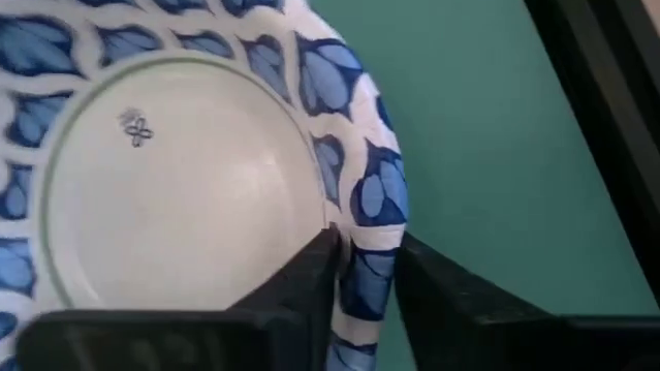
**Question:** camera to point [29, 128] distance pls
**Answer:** about 12.9 cm

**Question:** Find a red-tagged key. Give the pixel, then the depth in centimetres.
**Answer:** not in frame

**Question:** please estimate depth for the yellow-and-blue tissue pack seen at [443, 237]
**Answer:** can't see any yellow-and-blue tissue pack

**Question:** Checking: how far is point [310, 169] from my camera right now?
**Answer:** about 11.9 cm

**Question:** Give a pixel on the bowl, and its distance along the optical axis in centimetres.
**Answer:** [247, 221], 12.6 cm

